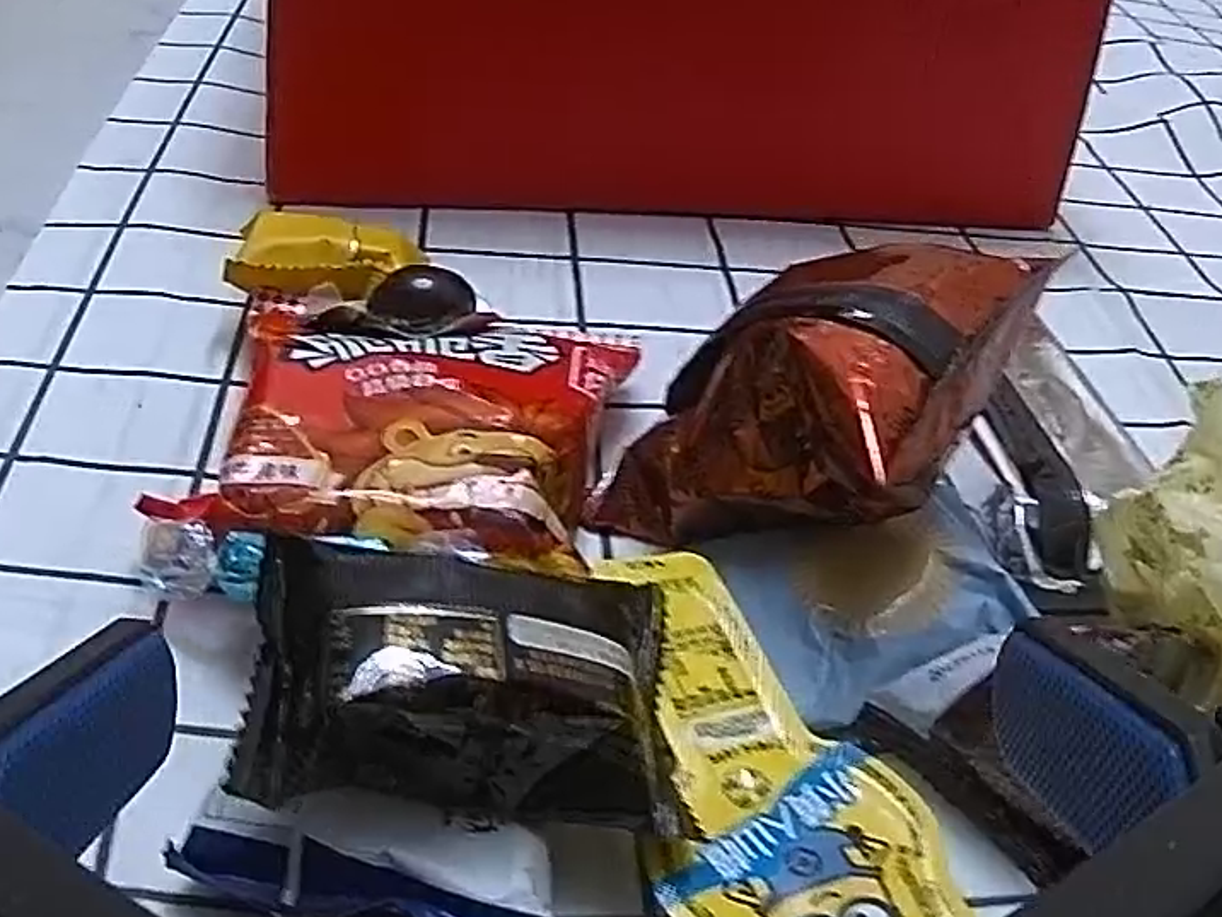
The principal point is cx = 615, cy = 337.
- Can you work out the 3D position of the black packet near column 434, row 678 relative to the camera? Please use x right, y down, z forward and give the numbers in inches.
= (-0.9, 2.1, 7.3)
